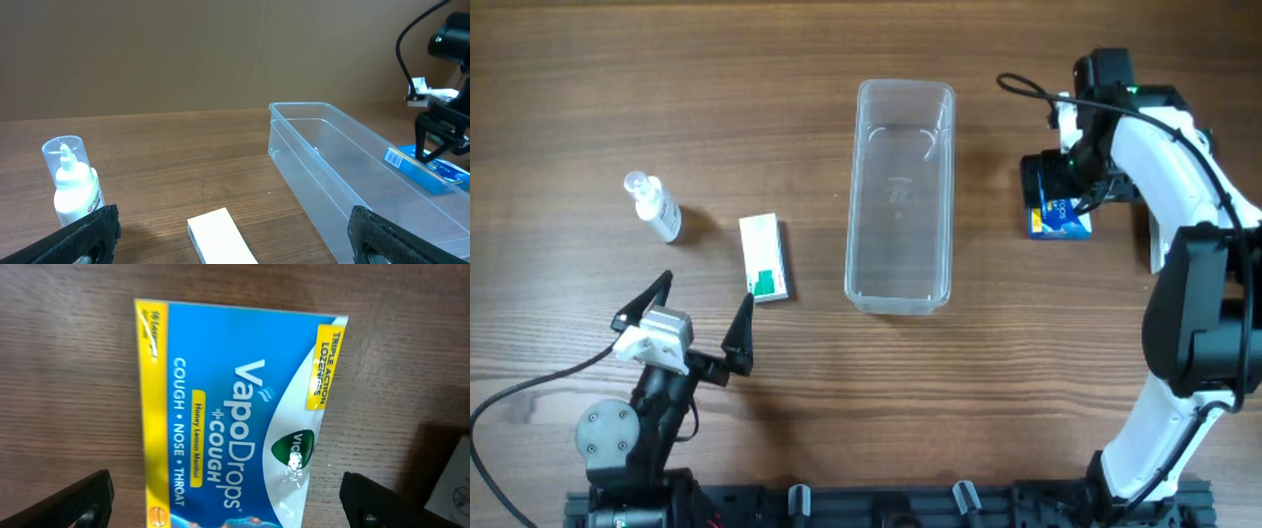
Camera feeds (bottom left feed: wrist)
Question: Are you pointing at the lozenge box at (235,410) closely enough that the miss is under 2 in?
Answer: yep

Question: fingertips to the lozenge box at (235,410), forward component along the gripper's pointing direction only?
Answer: about 1.5 cm

